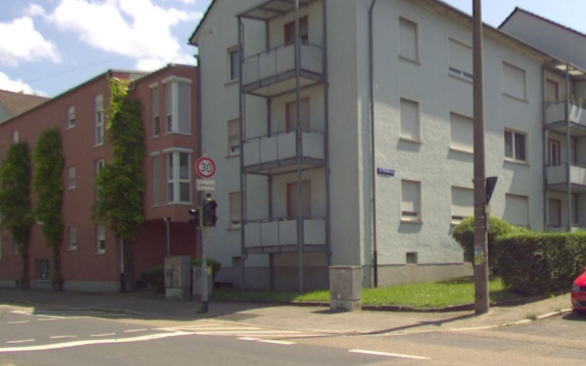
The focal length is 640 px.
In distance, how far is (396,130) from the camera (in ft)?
71.6

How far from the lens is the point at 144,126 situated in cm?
2887

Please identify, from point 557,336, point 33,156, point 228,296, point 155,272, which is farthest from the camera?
point 33,156

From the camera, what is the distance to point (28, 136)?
36876mm

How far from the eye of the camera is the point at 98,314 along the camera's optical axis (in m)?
21.6

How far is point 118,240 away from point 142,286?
221 cm

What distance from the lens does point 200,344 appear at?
12.3 meters

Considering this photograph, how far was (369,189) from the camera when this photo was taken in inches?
814

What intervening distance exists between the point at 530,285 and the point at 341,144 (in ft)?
26.5

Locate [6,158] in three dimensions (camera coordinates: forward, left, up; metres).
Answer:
(36.93, 14.74, 1.10)

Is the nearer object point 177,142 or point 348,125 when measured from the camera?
point 348,125

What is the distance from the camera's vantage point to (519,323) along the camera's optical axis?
528 inches

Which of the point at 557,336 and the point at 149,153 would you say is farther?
the point at 149,153

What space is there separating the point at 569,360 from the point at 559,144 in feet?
75.3

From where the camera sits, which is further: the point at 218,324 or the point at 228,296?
the point at 228,296

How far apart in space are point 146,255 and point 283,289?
8693 mm

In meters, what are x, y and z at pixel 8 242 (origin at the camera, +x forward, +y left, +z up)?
(38.57, 15.53, -3.34)

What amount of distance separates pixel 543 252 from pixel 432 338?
17.1 feet

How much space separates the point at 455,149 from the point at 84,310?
1476 cm

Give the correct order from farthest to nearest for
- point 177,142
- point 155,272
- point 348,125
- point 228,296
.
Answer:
1. point 155,272
2. point 177,142
3. point 228,296
4. point 348,125

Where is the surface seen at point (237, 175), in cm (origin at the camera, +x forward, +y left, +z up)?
(2539, 203, 24)

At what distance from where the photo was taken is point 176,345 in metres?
12.3

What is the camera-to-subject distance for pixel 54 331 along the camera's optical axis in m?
16.3
